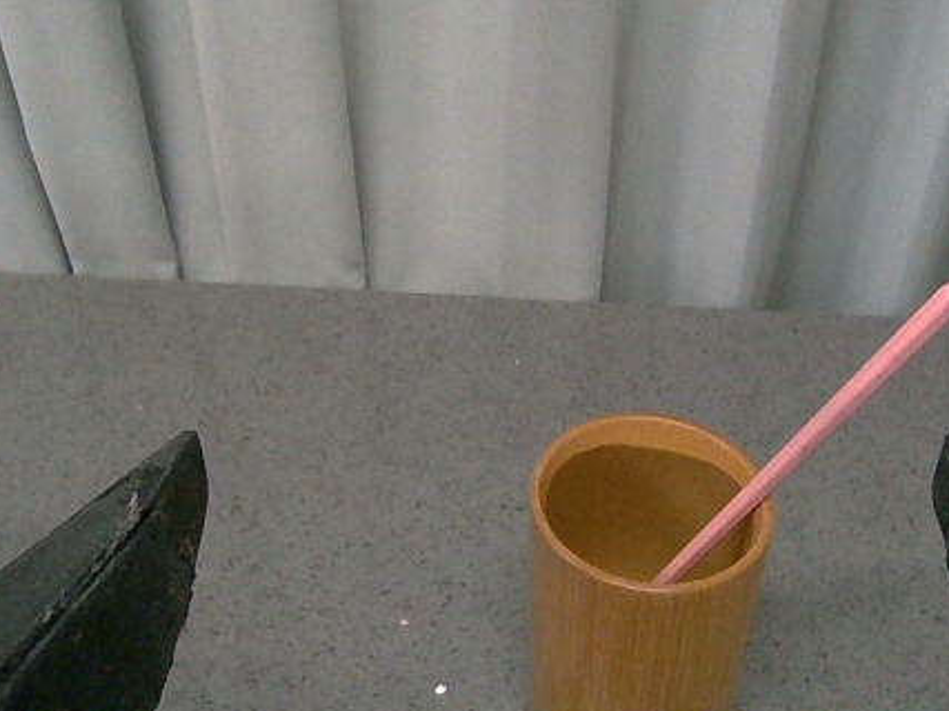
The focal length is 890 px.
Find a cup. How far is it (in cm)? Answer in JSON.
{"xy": [636, 663], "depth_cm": 29.5}
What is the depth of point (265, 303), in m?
0.636
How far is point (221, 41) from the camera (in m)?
0.545
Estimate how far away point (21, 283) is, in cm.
65.7
